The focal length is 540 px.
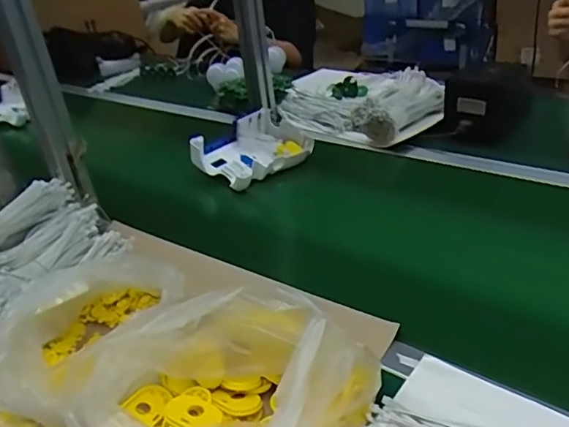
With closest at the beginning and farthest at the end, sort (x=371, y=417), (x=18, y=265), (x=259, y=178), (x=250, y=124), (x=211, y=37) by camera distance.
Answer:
1. (x=371, y=417)
2. (x=18, y=265)
3. (x=259, y=178)
4. (x=250, y=124)
5. (x=211, y=37)

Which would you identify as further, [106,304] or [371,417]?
[106,304]

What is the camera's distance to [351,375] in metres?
0.447

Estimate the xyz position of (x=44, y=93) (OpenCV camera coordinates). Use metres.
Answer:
(-0.337, -0.168, 0.763)

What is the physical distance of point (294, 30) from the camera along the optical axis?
171.2 cm

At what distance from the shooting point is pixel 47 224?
77.7cm

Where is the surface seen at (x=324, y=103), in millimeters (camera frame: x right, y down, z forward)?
(86, -237, 1169)

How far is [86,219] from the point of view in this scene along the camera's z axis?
76.2 cm

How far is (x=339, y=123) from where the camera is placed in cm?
106.3

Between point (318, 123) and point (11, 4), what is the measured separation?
1.882 feet

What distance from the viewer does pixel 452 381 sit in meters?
0.509

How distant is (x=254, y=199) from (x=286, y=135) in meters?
0.147

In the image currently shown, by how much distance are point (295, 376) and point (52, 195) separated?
52.1 cm

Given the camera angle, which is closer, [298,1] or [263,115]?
[263,115]

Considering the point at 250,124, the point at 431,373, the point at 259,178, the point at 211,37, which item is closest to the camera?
the point at 431,373

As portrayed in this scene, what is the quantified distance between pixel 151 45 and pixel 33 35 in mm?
1371

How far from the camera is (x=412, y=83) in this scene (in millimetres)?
1121

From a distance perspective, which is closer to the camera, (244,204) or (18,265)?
(18,265)

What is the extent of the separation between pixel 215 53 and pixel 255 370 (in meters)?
1.280

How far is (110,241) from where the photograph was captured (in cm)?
69.3

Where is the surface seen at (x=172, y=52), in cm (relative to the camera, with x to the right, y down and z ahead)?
(-42.1, -60.8, 204.3)

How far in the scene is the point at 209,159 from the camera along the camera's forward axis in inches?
37.49

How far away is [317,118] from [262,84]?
0.130 m
